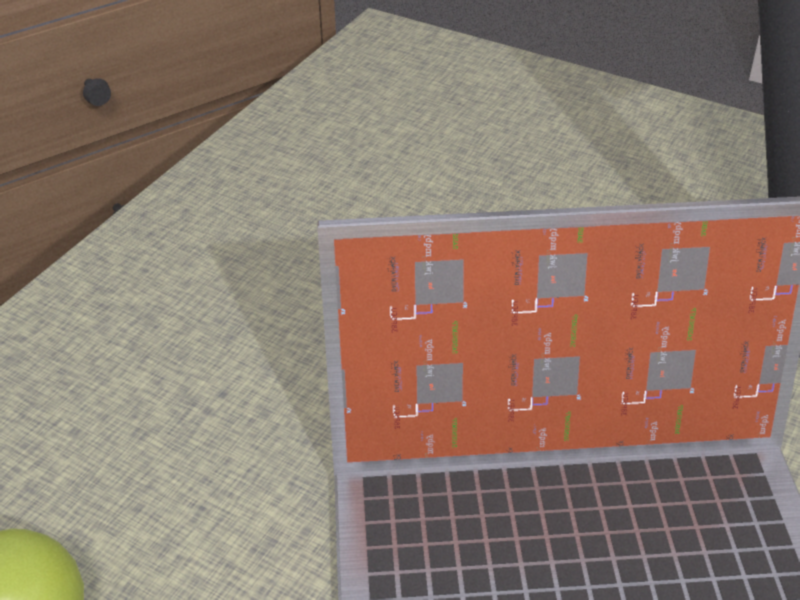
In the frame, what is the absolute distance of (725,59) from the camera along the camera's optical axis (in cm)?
254.5

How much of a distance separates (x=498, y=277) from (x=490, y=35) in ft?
6.779

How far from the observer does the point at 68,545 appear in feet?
2.331

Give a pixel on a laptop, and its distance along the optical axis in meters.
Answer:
(565, 402), 0.719 meters

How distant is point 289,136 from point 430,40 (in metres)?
0.224

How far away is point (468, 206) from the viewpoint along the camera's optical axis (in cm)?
96.7

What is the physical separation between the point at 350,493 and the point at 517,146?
1.419 feet

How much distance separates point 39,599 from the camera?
610mm

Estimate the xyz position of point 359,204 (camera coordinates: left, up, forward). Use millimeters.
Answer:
(35, 83, 971)

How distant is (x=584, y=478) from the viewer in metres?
0.730

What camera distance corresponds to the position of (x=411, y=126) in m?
1.060

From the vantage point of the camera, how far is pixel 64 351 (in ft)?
2.756

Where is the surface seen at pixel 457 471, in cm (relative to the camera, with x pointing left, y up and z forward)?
(-3.8, -11.3, 73.6)

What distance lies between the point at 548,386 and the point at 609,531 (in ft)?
0.321

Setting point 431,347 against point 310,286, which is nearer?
point 431,347

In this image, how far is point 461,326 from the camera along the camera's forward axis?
0.683 metres

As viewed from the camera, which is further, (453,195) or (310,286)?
(453,195)

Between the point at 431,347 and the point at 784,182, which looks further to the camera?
the point at 784,182
